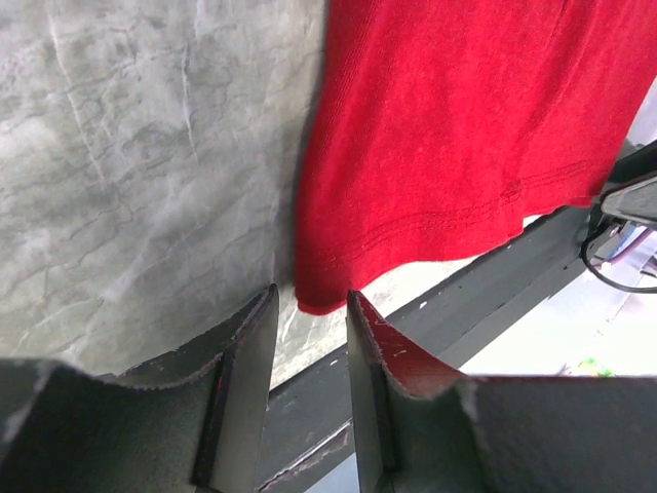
Query: depth from camera for pixel (x=207, y=354)
Result: About 8.4 centimeters.
Query: I'd like the distance from the camera to pixel (x=459, y=127).
Result: About 15.1 centimeters.
Query: Need depth of pixel (x=237, y=467) from the camera.
Result: About 8.9 centimeters.
